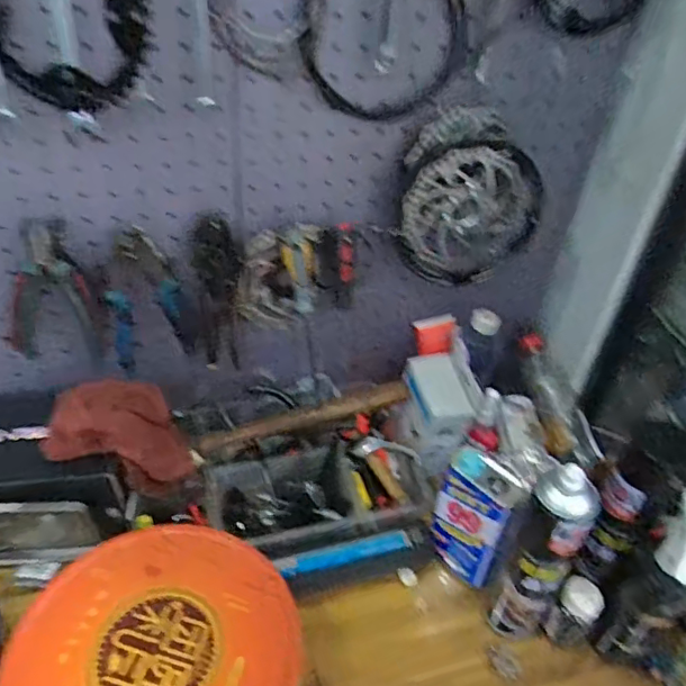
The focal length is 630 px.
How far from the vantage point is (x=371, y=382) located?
960 mm

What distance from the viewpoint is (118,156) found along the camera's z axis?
2.147ft

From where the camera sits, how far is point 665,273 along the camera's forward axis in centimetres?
76.7

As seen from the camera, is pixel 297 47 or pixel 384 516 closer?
pixel 297 47

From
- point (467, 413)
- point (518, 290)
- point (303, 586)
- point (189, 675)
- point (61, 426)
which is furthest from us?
point (518, 290)

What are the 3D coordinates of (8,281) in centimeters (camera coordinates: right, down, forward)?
(-38.0, -7.0, 71.6)

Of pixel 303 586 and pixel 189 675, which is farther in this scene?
pixel 303 586

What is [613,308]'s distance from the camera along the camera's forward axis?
85.4 centimetres

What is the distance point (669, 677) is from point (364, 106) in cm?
73.2

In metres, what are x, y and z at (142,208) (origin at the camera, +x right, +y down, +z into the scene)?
(-0.222, -0.149, 0.697)

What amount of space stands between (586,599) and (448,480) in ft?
0.658

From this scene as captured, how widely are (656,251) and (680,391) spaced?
188mm

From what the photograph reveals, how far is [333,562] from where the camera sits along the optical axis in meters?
0.784

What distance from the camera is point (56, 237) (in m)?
0.670

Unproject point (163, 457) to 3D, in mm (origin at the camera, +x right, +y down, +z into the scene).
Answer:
(-213, 135, 747)

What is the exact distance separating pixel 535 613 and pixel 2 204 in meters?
0.731

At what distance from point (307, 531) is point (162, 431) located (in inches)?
8.88

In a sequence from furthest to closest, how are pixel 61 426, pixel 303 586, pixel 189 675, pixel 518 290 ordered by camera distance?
1. pixel 518 290
2. pixel 303 586
3. pixel 61 426
4. pixel 189 675

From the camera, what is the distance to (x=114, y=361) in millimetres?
757

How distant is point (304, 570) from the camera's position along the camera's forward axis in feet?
2.550

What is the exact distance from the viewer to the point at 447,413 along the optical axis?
2.744 feet

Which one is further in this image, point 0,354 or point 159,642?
point 0,354

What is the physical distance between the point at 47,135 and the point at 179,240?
16.9 centimetres
